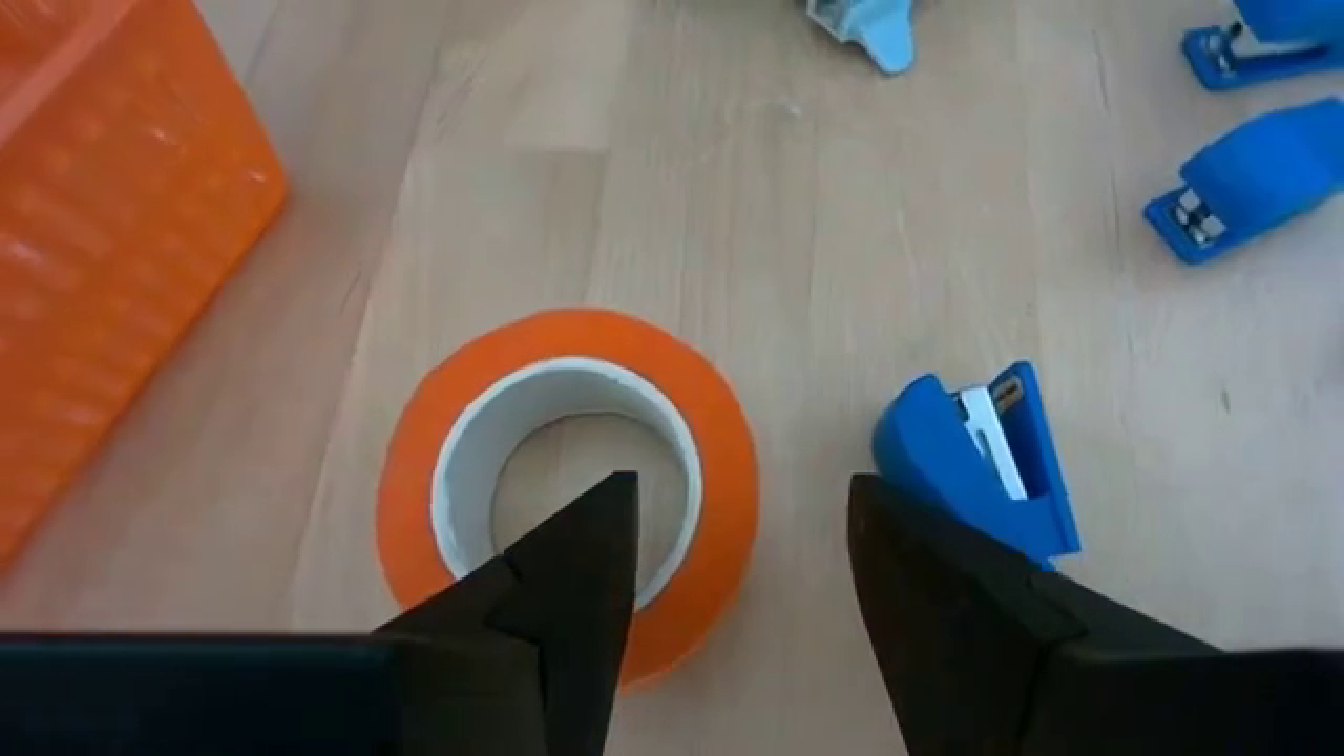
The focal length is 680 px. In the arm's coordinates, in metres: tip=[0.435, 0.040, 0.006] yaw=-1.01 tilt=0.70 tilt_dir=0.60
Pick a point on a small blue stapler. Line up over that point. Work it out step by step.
Small blue stapler: at (981, 454)
Going straight down, the gripper lands at: (741, 503)
Error right in the picture: about 0.038 m
Error up in the picture: about 0.007 m
Picture right, in the arm's axes = (cos(yaw), sin(yaw)) = (cos(-1.01), sin(-1.01)) = (0.532, -0.847)
Picture up, in the arm's axes = (-sin(yaw), cos(yaw)) = (0.847, 0.532)
Move = error right * picture right + error up * picture up = 0.038 * (0.532, -0.847) + 0.007 * (0.847, 0.532) = (0.026, -0.028) m
Target = tip + move = (0.435, 0.040) + (0.026, -0.028) = (0.461, 0.012) m
Distance to move = sqrt(0.026^2 + (-0.028)^2) = 0.038 m
Already lined up (within 0.02 m)? 0.038 >= 0.02, so no
